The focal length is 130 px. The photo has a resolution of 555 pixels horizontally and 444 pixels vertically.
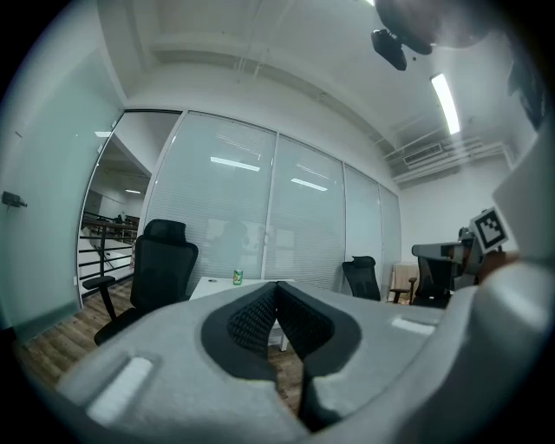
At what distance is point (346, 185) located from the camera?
177.8cm

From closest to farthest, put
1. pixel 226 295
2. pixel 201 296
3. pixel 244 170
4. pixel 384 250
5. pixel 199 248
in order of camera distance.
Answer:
pixel 226 295, pixel 201 296, pixel 199 248, pixel 244 170, pixel 384 250

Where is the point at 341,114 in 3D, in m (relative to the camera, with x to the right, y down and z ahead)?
(1.317, -2.198, 2.126)

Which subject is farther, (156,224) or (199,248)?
(199,248)

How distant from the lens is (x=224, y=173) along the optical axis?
113.5 cm

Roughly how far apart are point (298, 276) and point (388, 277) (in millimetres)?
2249

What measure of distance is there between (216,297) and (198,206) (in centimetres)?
115.6

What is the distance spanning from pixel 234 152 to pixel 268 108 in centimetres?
89.8

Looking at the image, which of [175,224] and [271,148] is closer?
[175,224]

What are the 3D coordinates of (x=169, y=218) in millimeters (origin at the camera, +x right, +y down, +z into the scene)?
(-908, -19, 914)

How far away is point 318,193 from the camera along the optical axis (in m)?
1.529

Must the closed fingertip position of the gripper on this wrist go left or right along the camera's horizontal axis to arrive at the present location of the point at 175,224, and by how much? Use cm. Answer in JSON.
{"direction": "left", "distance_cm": 77.5}

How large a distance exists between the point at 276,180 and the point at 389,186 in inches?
116.13

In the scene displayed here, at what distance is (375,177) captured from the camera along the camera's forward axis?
224.9 centimetres

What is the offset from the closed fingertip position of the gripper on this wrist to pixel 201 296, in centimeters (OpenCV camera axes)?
(-41.5, 35.2, 47.3)

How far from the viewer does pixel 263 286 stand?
96mm

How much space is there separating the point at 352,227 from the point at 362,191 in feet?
2.437

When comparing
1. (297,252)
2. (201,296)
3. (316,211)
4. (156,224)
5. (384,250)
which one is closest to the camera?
(201,296)

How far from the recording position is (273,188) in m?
1.307

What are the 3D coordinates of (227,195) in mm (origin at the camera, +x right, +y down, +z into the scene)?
(-454, -224, 1127)

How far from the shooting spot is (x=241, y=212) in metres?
1.158

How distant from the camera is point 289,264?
1264 millimetres

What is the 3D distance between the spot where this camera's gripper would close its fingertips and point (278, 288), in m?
0.013

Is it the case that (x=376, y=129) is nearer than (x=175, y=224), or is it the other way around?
(x=175, y=224)

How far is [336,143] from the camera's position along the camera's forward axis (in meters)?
1.869

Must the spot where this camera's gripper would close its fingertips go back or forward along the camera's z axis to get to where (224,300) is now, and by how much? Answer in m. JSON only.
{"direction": "back", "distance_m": 0.039}

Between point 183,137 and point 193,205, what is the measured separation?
741 millimetres
